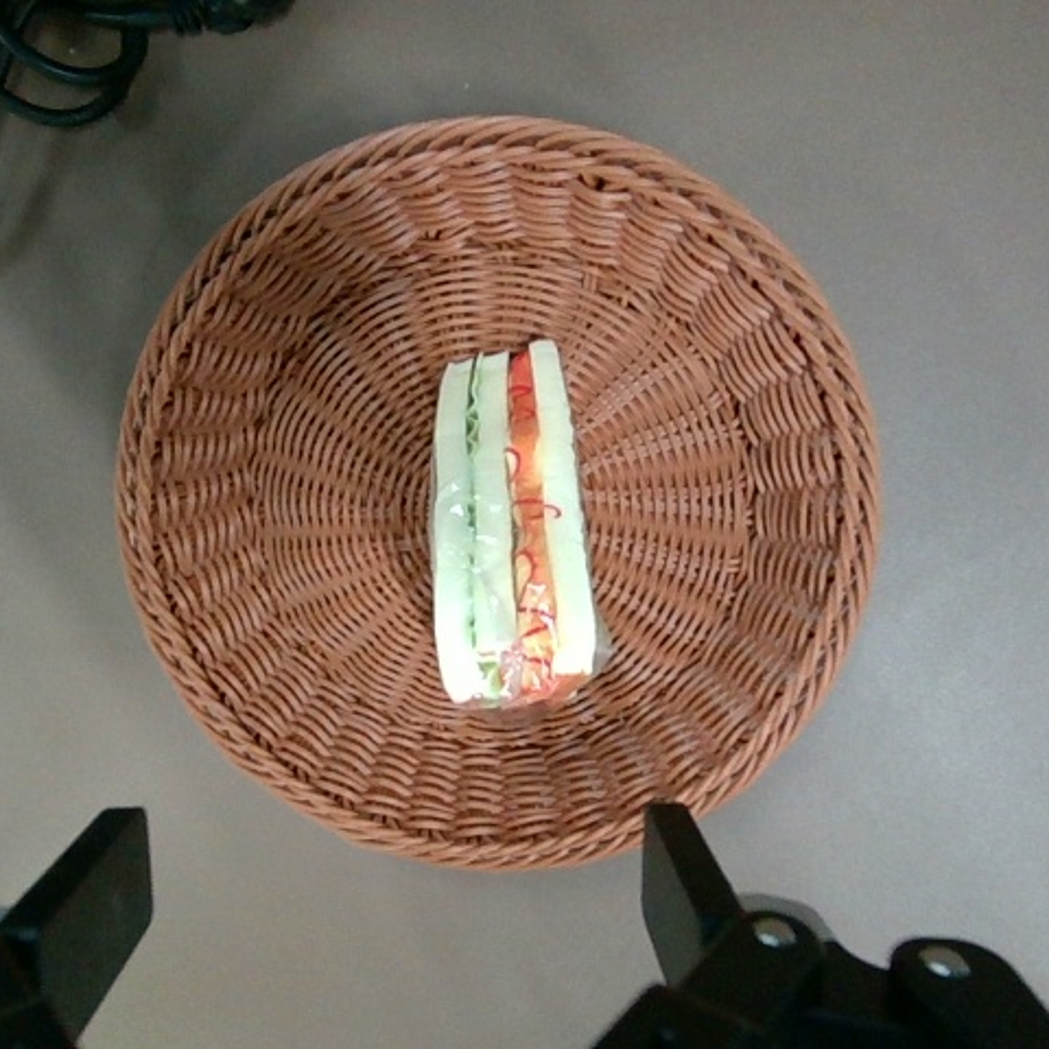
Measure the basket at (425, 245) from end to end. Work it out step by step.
True size ~ 28.7 cm
Edge pixels: (116, 492), (875, 492)
Apparent size = 875 - 116 = 759 px
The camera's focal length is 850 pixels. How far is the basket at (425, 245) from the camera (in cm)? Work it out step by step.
Distance = focal length * true size / apparent size = 850 * 28.7 / 759 = 32.1 cm
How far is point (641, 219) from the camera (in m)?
0.307
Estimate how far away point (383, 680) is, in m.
0.383
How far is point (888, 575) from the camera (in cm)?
36.4
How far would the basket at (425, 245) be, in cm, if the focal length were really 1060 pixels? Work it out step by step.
Distance = focal length * true size / apparent size = 1060 * 28.7 / 759 = 40.1 cm
